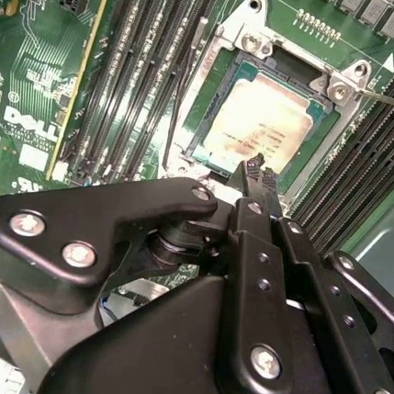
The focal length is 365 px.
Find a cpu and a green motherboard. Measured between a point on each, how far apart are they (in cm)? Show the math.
Cpu: at (266, 121), depth: about 17.0 cm
Green motherboard: at (33, 111), depth: about 17.6 cm
Gap in the image plane: about 11.3 cm
Depth gap = 17.6 - 17.0 = 0.6 cm
Straight-line distance = sqrt(gap in the image plane^2 + depth gap^2) = sqrt(11.3^2 + 0.6^2) = 11.3 cm
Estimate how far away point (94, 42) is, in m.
0.132
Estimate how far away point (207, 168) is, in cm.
18.6
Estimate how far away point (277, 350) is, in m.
0.068
